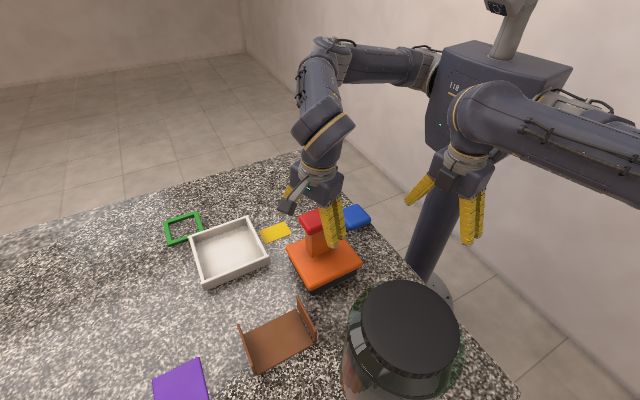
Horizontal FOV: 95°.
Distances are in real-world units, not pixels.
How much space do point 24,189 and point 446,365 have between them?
333.5 cm

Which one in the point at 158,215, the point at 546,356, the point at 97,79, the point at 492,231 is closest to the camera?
the point at 158,215

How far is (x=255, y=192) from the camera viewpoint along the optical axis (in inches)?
42.33

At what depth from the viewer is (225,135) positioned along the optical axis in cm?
309.3

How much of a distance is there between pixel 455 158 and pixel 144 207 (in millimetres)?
983

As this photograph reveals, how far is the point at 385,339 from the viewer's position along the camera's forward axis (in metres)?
0.44

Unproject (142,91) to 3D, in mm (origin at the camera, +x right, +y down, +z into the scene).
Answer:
(-2320, -1418, 3862)

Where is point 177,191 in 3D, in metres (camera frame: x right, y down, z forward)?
(-0.518, -0.031, 1.075)

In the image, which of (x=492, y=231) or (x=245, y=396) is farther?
(x=492, y=231)

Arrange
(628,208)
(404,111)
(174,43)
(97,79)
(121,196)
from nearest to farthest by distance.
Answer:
(628,208) < (404,111) < (121,196) < (97,79) < (174,43)

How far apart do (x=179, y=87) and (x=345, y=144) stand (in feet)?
8.33

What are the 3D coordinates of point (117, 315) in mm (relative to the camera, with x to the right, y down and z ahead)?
(-505, 288, 737)

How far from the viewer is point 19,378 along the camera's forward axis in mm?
634

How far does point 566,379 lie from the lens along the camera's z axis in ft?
4.81

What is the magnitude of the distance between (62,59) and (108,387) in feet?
16.73

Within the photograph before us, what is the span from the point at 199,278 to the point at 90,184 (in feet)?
7.74

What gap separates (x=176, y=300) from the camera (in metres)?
0.77

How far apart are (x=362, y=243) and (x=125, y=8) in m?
4.96

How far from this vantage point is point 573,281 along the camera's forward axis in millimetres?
1496

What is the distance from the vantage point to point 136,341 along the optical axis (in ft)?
2.27

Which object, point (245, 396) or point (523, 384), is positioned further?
point (523, 384)

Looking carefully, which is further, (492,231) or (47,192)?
(47,192)

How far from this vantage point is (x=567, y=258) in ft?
4.87
